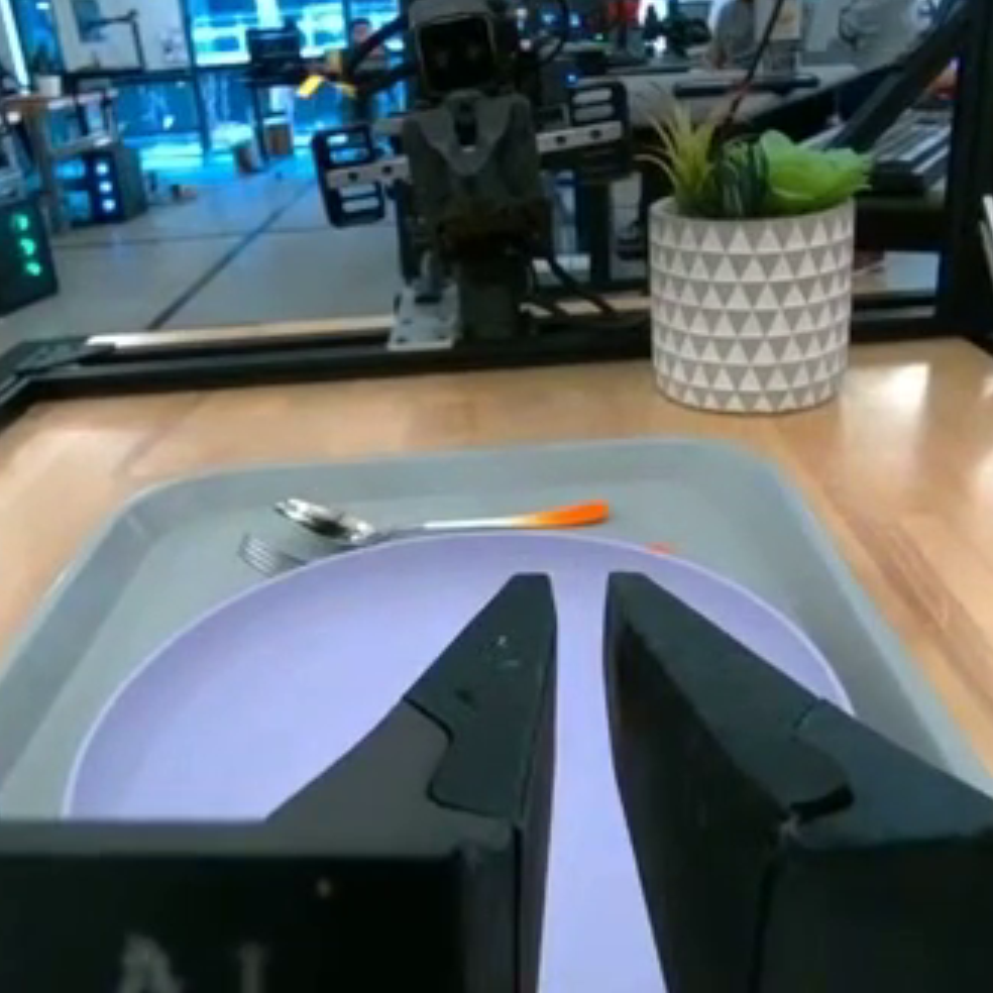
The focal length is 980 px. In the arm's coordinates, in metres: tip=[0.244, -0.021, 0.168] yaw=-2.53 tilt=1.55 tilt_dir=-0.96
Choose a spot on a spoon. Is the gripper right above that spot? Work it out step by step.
Spoon: pixel (337, 525)
Going straight down, the gripper lands: below the image
Gap right in the image ≈ -0.103 m
Gap up in the image ≈ 0.363 m
Image right, in the arm's axes = (cos(yaw), sin(yaw)) = (cos(-2.53), sin(-2.53)) = (-0.819, -0.574)
Image up, in the arm's axes = (-sin(yaw), cos(yaw)) = (0.574, -0.819)
Move = gap right · image right + gap up · image up = -0.103 · (-0.819, -0.574) + 0.363 · (0.574, -0.819) = (0.293, -0.238) m
Goal = tip + move = (0.244, -0.021) + (0.293, -0.238) = (0.537, -0.259) m
Length of the move = √(0.293² + (-0.238)²) = 0.377 m
Lined up (within 0.02 m)? 0.377 ≥ 0.02, so no
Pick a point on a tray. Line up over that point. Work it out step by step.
Tray: pixel (706, 501)
Going straight down, the gripper lands: below the image
Gap right in the image ≈ 0.092 m
Gap up in the image ≈ 0.392 m
Image right, in the arm's axes = (cos(yaw), sin(yaw)) = (cos(-2.53), sin(-2.53)) = (-0.819, -0.574)
Image up, in the arm's axes = (-sin(yaw), cos(yaw)) = (0.574, -0.819)
Move = gap right · image right + gap up · image up = 0.092 · (-0.819, -0.574) + 0.392 · (0.574, -0.819) = (0.150, -0.374) m
Goal = tip + move = (0.244, -0.021) + (0.150, -0.374) = (0.394, -0.395) m
Length of the move = √(0.150² + (-0.374)²) = 0.403 m
Lined up already (within 0.02 m)? 0.403 ≥ 0.02, so no
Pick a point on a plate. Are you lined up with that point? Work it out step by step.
Plate: pixel (267, 688)
Going straight down, the gripper lands: below the image
Gap right in the image ≈ -0.112 m
Gap up in the image ≈ 0.232 m
Image right, in the arm's axes = (cos(yaw), sin(yaw)) = (cos(-2.53), sin(-2.53)) = (-0.819, -0.574)
Image up, in the arm's axes = (-sin(yaw), cos(yaw)) = (0.574, -0.819)
Move = gap right · image right + gap up · image up = -0.112 · (-0.819, -0.574) + 0.232 · (0.574, -0.819) = (0.225, -0.126) m
Goal = tip + move = (0.244, -0.021) + (0.225, -0.126) = (0.469, -0.147) m
Length of the move = √(0.225² + (-0.126)²) = 0.258 m
Lined up (within 0.02 m)? 0.258 ≥ 0.02, so no
